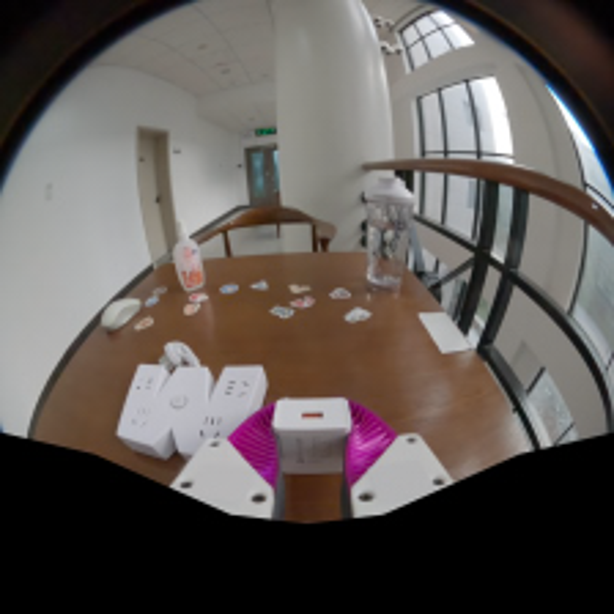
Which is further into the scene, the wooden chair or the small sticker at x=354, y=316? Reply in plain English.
My answer is the wooden chair.
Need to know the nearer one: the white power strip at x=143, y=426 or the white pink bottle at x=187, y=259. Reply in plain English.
Going with the white power strip.
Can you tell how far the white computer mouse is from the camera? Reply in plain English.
The depth is 36.5cm.
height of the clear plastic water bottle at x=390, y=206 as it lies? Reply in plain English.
It's 19.7cm tall.
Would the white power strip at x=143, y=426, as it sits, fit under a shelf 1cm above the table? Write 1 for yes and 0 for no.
0
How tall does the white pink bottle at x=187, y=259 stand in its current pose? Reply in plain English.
Its top is 13.6cm up.
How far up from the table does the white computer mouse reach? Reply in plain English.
I'd say 3.7cm.
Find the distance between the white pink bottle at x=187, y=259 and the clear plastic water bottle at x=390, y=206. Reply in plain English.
Around 38.8cm, point to point.
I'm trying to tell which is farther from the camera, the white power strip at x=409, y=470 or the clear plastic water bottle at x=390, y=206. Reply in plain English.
The clear plastic water bottle lies farther out.
